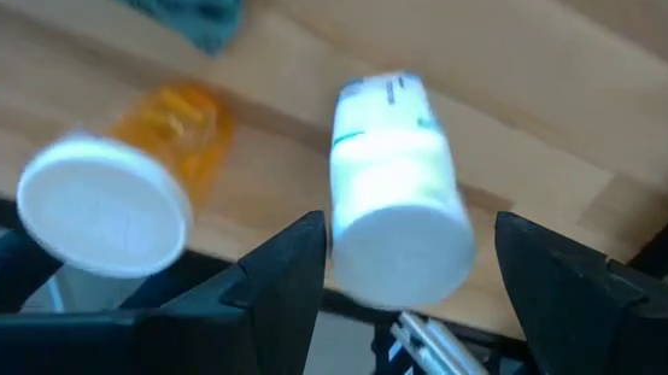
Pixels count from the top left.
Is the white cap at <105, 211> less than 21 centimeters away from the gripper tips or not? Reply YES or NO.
YES.
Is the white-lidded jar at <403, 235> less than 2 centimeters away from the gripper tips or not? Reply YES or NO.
YES.
